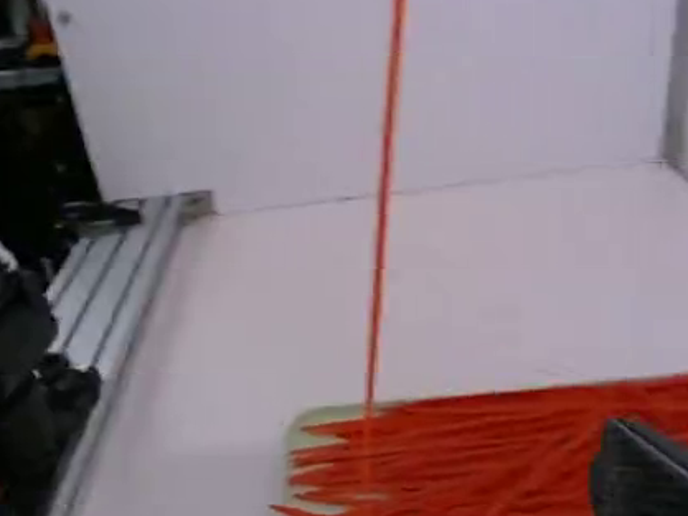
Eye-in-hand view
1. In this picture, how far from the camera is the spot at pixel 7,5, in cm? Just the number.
174.4
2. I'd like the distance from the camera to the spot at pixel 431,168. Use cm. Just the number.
89.4
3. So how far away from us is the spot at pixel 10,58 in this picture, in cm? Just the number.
160.9
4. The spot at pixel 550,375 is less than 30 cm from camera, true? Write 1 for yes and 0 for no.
0
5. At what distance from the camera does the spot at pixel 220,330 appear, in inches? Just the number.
26.5
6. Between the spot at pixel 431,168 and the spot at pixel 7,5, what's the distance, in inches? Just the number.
59.4
